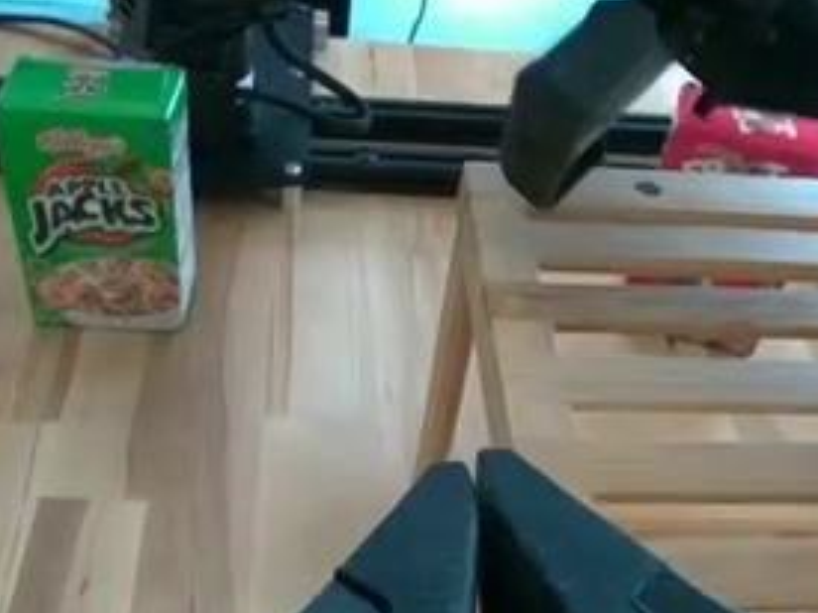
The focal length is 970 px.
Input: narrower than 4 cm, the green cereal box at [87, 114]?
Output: no
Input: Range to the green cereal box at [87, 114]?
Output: 38.8 cm
